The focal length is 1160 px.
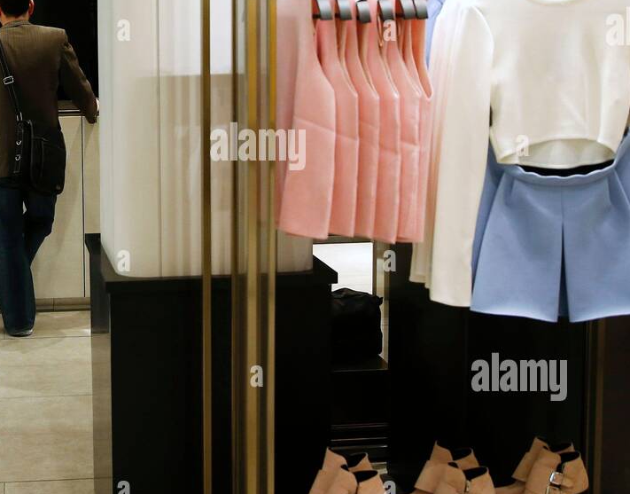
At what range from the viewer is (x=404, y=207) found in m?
2.49

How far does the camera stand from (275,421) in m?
2.79

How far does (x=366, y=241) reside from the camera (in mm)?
2821

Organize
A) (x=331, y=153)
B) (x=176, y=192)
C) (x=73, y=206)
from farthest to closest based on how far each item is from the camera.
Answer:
(x=73, y=206)
(x=176, y=192)
(x=331, y=153)

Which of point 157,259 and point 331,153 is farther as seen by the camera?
point 157,259

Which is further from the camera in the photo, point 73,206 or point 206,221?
point 73,206

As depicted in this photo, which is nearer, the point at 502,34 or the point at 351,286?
the point at 502,34

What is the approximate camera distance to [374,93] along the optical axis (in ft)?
8.02

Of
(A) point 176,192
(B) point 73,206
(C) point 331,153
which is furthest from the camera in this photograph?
(B) point 73,206

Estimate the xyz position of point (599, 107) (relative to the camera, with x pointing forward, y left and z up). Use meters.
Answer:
(2.57, -0.63, 0.31)

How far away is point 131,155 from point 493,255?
92cm

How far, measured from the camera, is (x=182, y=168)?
2.86 m

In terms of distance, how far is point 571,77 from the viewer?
255 cm

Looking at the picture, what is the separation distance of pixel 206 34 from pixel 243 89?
0.15 meters

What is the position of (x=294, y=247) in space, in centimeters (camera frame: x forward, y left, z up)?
(288, 5, 0)

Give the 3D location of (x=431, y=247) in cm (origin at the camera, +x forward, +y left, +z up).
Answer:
(260, -26, 0)

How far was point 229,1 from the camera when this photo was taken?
2.81 metres

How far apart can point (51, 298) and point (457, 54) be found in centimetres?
388

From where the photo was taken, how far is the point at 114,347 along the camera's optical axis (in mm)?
2831

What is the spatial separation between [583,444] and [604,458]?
0.08m

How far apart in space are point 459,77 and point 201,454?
1141 mm

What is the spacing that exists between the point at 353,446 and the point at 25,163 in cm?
257

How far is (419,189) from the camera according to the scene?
2.48 metres
